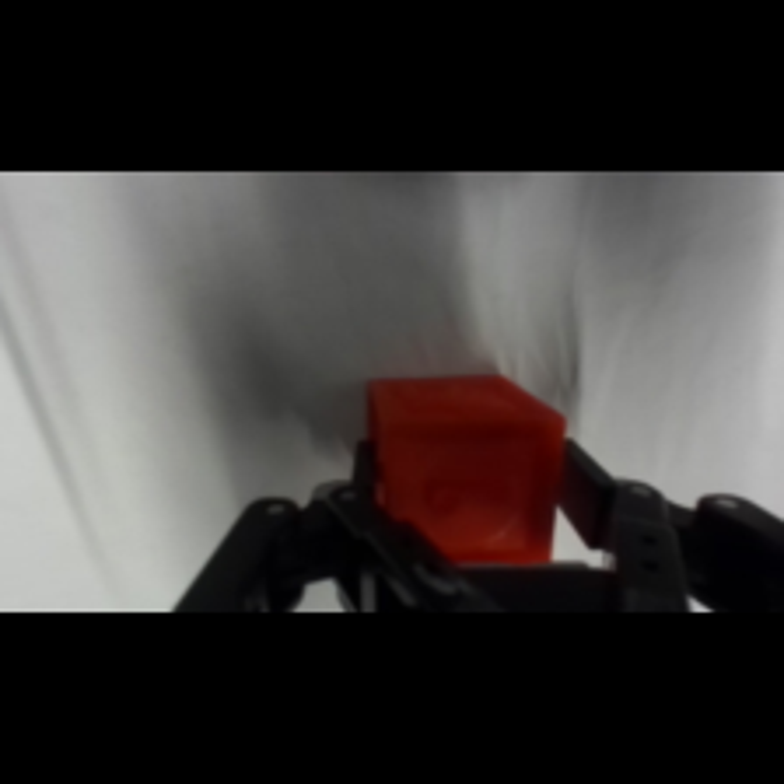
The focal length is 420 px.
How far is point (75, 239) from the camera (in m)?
0.141
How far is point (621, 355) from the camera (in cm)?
16.9
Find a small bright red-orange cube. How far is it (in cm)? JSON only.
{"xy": [463, 470], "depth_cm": 13.5}
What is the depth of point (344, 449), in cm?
17.0
